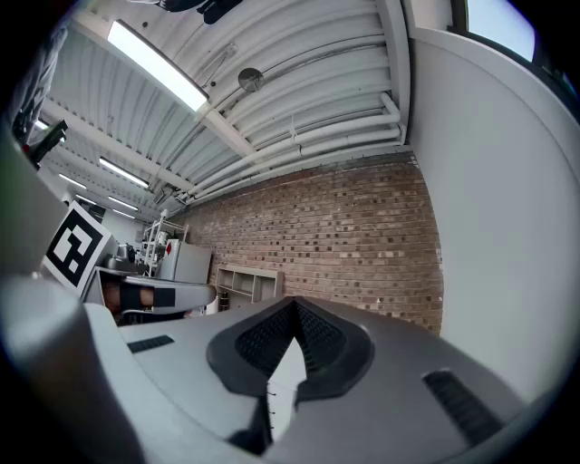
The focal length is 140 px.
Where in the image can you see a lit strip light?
(159, 65)

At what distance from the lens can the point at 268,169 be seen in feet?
5.32

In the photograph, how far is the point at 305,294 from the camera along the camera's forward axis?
44.99 inches

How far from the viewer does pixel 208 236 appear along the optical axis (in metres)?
2.06

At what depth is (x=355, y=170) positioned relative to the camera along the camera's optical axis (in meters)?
1.25

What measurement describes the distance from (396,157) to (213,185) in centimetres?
248.6

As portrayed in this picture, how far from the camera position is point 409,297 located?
78.1 centimetres

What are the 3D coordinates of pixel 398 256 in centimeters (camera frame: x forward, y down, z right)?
(90.0, 18.9, 80.0)

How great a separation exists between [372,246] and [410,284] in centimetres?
41.4

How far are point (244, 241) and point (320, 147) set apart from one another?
135.9cm

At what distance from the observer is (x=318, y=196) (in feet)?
4.46

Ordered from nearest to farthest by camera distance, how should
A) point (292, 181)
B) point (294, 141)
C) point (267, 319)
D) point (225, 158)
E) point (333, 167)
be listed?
1. point (267, 319)
2. point (294, 141)
3. point (333, 167)
4. point (292, 181)
5. point (225, 158)

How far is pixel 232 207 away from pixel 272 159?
986 mm

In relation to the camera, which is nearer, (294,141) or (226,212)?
(294,141)

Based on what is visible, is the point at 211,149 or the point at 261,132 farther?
the point at 211,149

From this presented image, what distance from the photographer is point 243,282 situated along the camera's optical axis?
143.8 cm

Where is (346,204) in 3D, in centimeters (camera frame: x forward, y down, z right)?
(120.6, -25.9, 48.2)

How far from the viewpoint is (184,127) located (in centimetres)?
123.5
